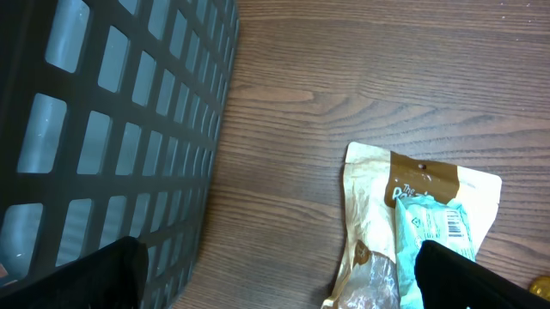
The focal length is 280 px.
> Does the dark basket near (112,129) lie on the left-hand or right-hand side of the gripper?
left
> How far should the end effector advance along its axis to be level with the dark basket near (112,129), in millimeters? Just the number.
41
